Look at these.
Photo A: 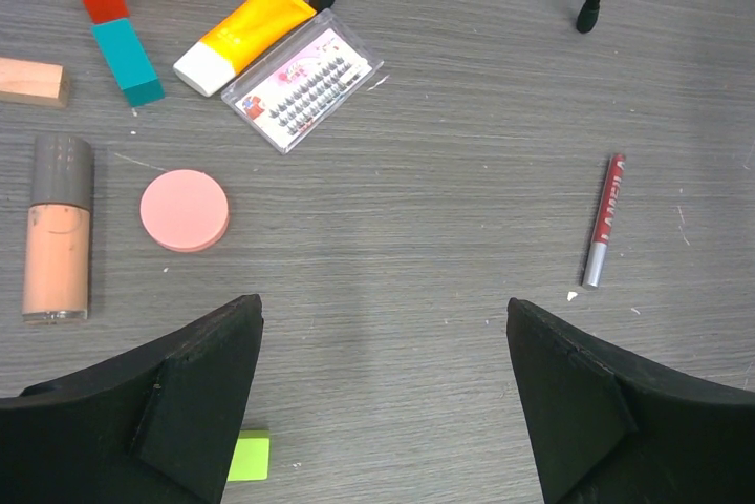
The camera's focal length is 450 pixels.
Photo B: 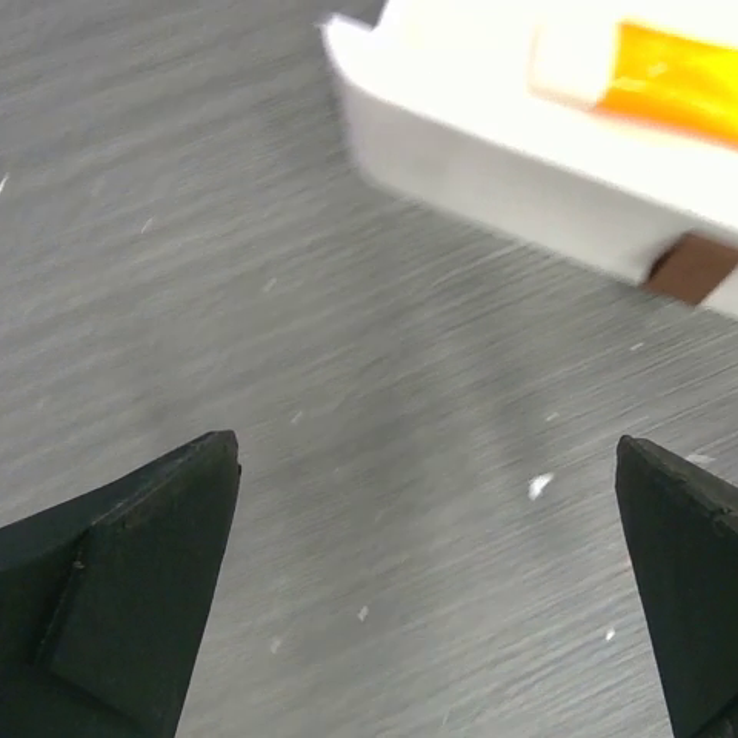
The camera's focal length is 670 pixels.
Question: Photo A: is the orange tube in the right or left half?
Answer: Left.

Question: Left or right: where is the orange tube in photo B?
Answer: Right.

